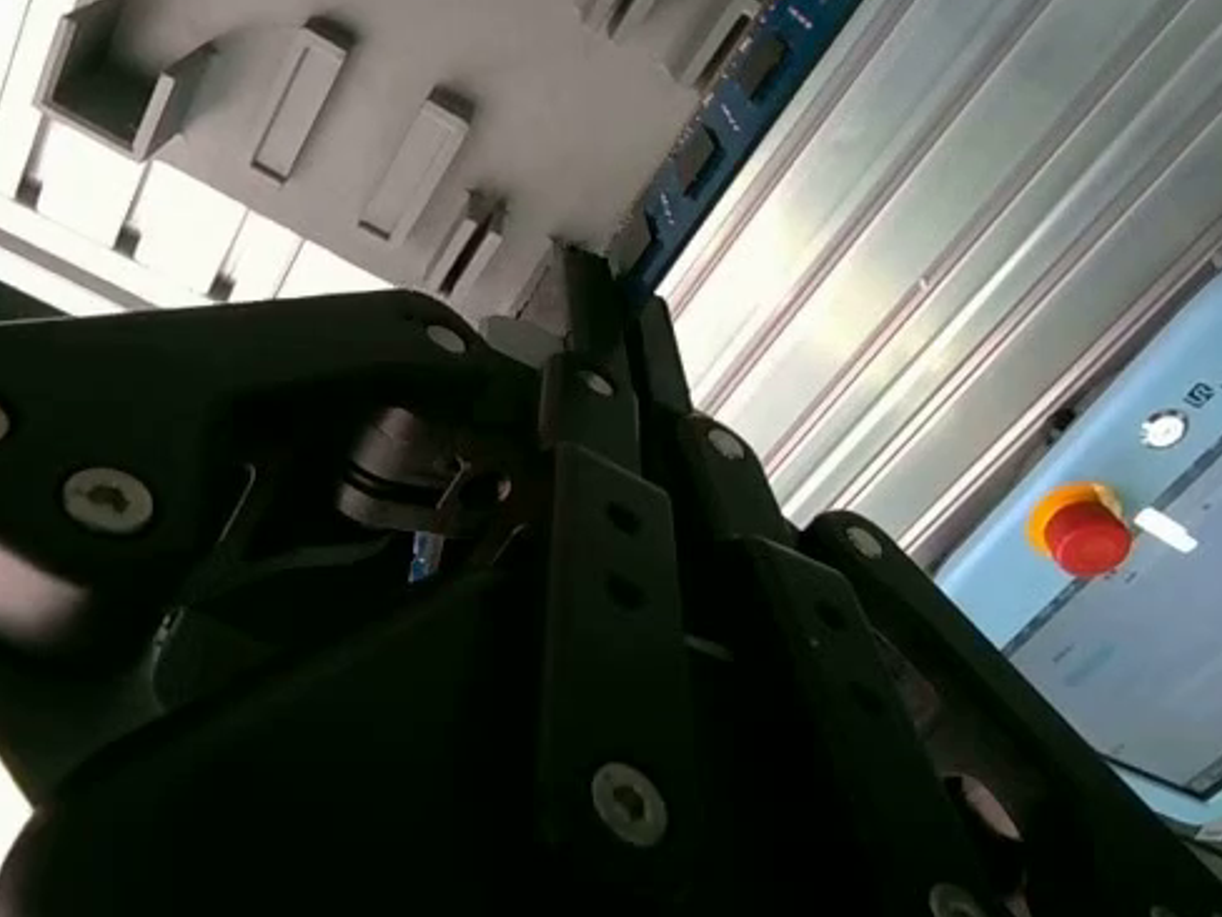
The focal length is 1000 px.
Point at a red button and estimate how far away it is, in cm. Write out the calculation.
Position in the image: (1088, 537)
Endpoints: (1059, 511), (1115, 567)
Span in the image = √((1115 − 1059)² + (567 − 511)²) = 79 px
Physical span ≈ 2.9 cm
Distance = focal length × physical span ÷ span in the image = 1000 × 2.9 ÷ 79 = 36.7 cm
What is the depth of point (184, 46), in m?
0.341
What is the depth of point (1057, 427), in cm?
40.2
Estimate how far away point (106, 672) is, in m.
0.073
